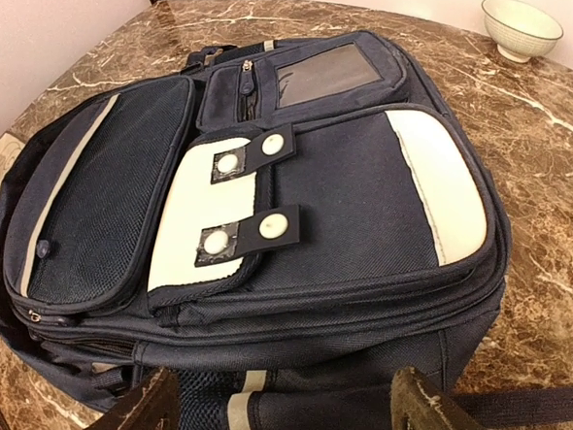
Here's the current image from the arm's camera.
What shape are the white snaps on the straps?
They are round.
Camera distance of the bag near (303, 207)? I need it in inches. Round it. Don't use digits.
seven inches
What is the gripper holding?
Nothing
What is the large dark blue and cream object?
A backpack
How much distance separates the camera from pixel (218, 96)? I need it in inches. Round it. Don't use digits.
eleven inches
